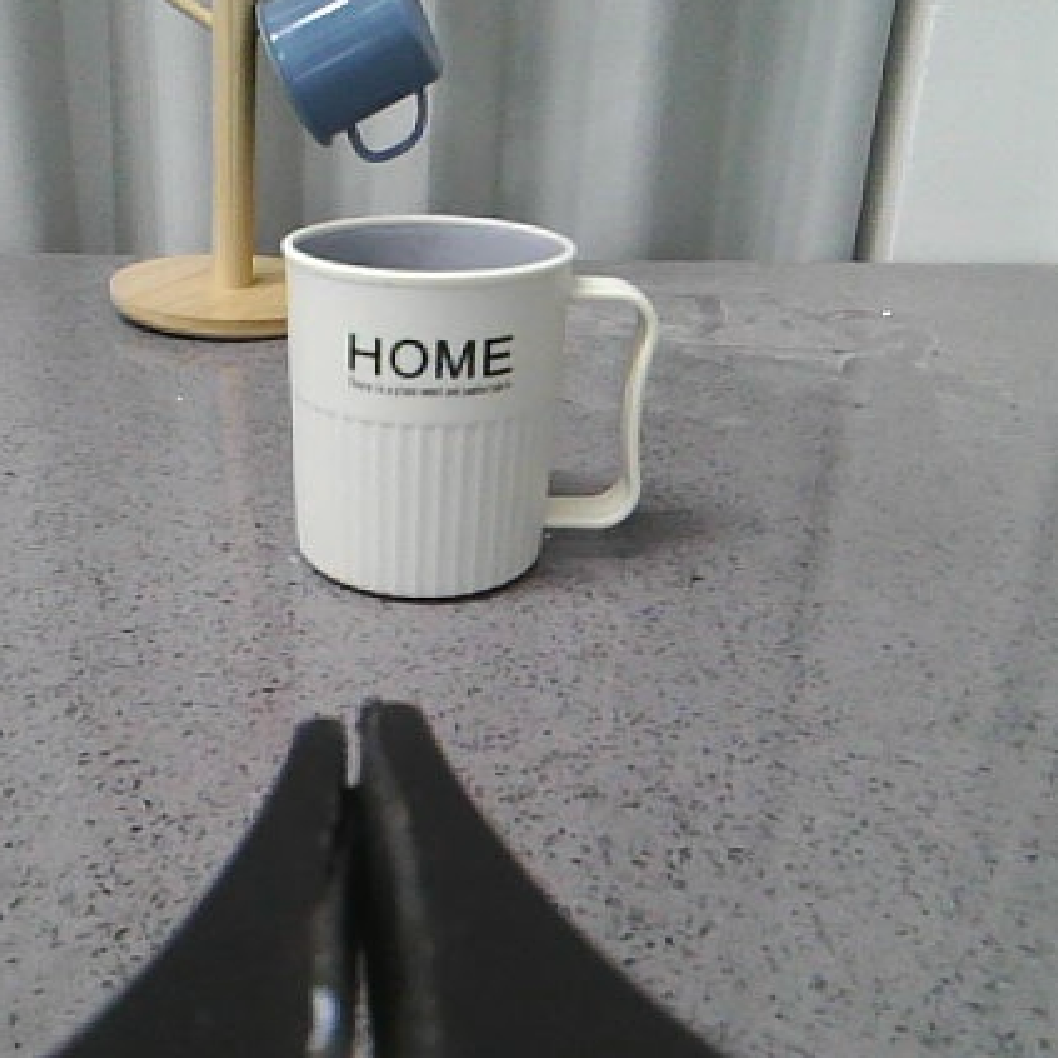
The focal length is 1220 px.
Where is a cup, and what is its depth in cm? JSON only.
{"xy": [433, 401], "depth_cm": 31.7}
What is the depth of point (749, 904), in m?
0.23
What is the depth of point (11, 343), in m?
0.58
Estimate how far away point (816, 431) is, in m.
0.47
